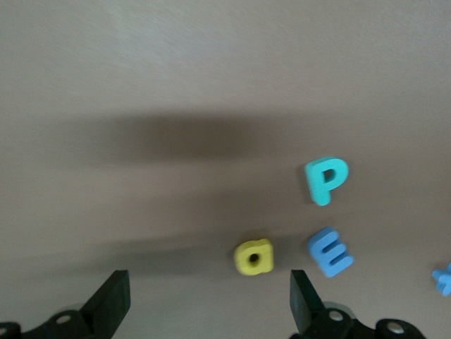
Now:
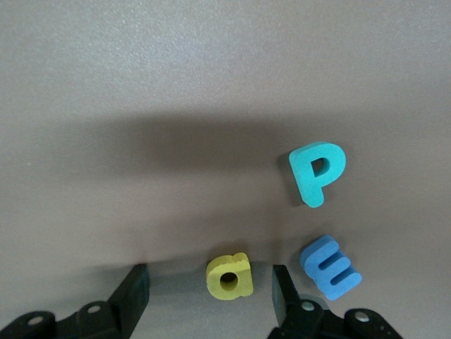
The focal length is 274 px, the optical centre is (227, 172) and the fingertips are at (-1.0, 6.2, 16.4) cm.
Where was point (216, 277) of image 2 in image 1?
[244, 257]
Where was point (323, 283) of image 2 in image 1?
[324, 263]
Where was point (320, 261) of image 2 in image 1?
[323, 247]
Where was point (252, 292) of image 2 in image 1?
[272, 269]
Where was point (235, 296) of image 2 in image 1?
[258, 272]
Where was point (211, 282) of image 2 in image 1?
[240, 261]
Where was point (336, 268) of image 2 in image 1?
[334, 252]
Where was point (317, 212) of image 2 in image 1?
[323, 208]
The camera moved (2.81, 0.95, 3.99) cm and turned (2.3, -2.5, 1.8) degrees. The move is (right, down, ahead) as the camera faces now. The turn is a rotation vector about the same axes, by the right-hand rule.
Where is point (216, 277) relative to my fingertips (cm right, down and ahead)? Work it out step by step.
Same point in image 1: (244, 257)
Lens distortion: small
Without the rotation = (244, 257) rotated by (-2.3, 2.5, -1.8) degrees = (259, 269)
Disparity in x = 259 - 216 = 43 px
Pixels from centre = 259 - 227 = 32 px
Depth = (focal length * move right - pixels from centre * move ahead) / disparity = (274 * 2.81 - 32 * 3.99) / 43 = (769.94 - 127.68) / 43 = 642.26 / 43 = 14.9 cm
Right of the camera = (x - centre x) * depth / focal length = (216 - 227) * 14.9 / 274 = -0.6 cm
Down from the camera = (y - centre y) * depth / focal length = (277 - 172) * 14.9 / 274 = 5.7 cm
From the fingertips = (right, down, depth) - fingertips = (-0.6, 5.7, 14.9) - (-1.0, 6.2, 16.4) = (0.4, -0.5, -1.5) cm
Between the fingers? yes
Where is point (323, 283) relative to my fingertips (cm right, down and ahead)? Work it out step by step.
Same point in image 1: (324, 263)
Lens distortion: small
Without the rotation = (324, 263) rotated by (-2.3, 2.5, -1.8) degrees = (342, 274)
Disparity in x = 342 - 323 = 19 px
Pixels from centre = 342 - 227 = 115 px
Depth = (focal length * move right - pixels from centre * move ahead) / disparity = (274 * 2.81 - 115 * 3.99) / 19 = (769.94 - 458.85) / 19 = 311.09 / 19 = 16.4 cm
Right of the camera = (x - centre x) * depth / focal length = (323 - 227) * 16.4 / 274 = 5.7 cm
Down from the camera = (y - centre y) * depth / focal length = (283 - 172) * 16.4 / 274 = 6.6 cm
From the fingertips = (right, down, depth) - fingertips = (5.7, 6.6, 16.4) - (-1.0, 6.2, 16.4) = (6.7, 0.4, 0.0) cm
Between the fingers? no
